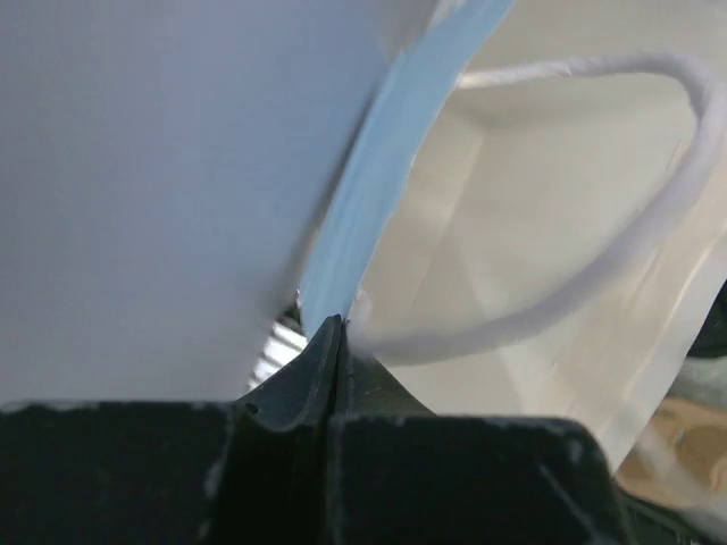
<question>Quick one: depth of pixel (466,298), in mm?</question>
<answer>About 427 millimeters.</answer>
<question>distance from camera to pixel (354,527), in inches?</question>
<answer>About 1.1 inches.</answer>
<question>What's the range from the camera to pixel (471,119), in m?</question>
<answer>About 0.428 meters.</answer>
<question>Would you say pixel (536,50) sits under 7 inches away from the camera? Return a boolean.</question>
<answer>False</answer>
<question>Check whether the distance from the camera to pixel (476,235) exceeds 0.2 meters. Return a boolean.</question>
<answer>True</answer>
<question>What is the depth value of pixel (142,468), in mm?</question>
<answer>About 31 millimeters.</answer>
